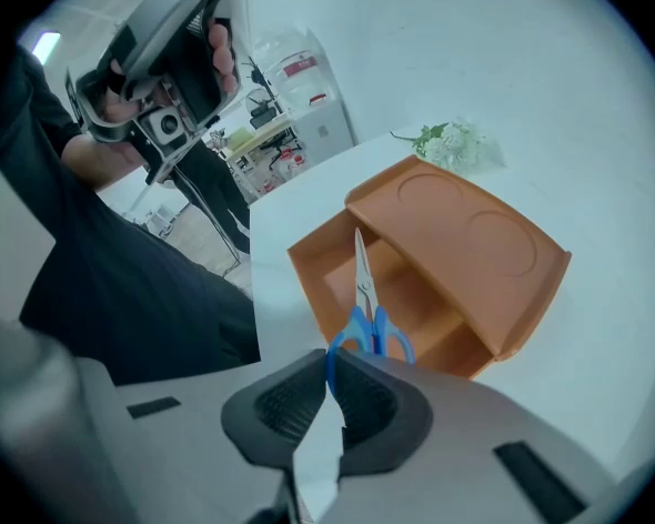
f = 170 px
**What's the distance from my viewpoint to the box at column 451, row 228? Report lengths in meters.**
0.15 meters

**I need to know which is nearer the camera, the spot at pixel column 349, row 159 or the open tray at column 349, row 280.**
the open tray at column 349, row 280

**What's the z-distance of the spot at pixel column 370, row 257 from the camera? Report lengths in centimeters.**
24 centimeters

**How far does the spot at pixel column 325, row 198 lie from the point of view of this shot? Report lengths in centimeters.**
37 centimeters

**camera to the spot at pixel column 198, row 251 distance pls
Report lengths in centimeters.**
235 centimeters

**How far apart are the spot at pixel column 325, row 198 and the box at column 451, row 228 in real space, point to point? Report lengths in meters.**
0.28 meters

